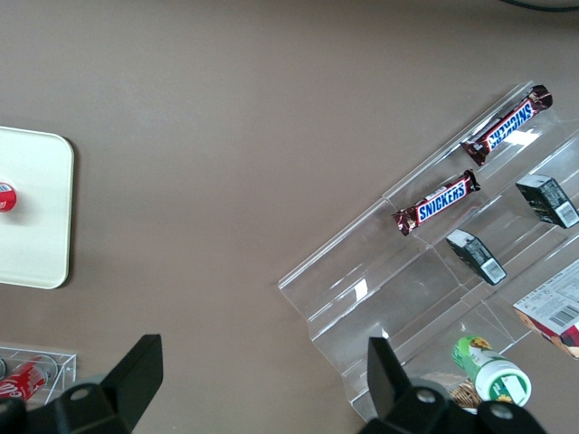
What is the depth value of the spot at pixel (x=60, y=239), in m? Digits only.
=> 0.615
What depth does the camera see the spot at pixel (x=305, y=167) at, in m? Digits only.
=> 0.595
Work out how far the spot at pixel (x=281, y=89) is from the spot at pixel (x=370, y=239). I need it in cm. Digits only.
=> 28.4
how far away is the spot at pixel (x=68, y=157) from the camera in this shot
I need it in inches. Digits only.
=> 23.4
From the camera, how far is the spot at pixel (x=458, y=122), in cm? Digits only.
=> 58.5
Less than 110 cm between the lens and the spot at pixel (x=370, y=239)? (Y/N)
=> Y
